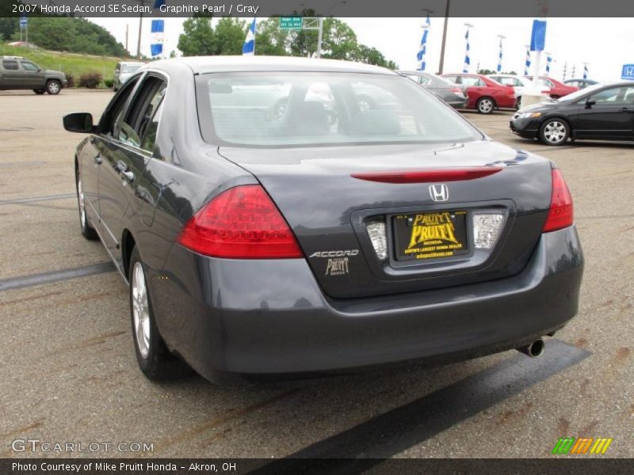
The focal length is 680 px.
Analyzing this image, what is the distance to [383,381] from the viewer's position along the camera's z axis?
11.3 ft

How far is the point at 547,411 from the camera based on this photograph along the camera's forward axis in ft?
10.4

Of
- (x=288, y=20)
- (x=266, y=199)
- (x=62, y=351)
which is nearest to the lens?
(x=266, y=199)

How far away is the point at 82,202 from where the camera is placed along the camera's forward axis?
19.3 feet

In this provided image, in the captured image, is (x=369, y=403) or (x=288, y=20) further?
(x=288, y=20)

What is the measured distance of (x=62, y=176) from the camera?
9.63 metres

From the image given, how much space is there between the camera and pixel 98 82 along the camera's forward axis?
4269cm

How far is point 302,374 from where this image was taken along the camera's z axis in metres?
2.54

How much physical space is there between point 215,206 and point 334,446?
1.12 m

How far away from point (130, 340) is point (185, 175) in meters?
1.42

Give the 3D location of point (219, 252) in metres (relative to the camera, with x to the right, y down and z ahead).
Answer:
(-0.36, 0.06, 2.51)

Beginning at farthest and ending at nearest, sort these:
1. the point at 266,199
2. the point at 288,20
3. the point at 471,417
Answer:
the point at 288,20, the point at 471,417, the point at 266,199

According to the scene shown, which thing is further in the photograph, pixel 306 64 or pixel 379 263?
pixel 306 64

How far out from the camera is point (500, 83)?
93.0 ft

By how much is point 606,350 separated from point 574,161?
9416 mm

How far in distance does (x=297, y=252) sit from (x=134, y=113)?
2075 millimetres

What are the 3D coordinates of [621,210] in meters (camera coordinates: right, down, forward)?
(3.44, -0.30, 7.73)

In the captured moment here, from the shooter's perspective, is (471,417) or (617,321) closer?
(471,417)

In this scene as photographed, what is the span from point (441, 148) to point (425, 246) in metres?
0.68

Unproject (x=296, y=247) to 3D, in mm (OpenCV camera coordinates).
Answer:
(-74, 36, 2506)

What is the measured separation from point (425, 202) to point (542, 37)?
67.6 feet

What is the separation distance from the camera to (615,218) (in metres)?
7.30

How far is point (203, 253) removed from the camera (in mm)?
2545
